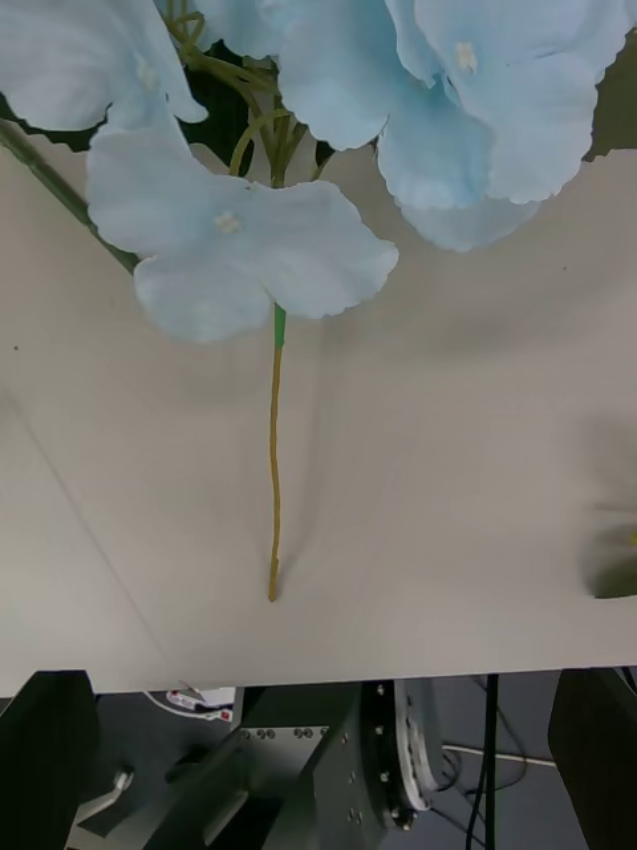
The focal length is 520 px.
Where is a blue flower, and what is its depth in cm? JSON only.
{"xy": [209, 255], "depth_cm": 11.8}
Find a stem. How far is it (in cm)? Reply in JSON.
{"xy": [278, 364], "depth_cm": 21.9}
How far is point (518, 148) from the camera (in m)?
0.100
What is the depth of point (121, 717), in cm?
164.8
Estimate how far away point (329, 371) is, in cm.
22.5
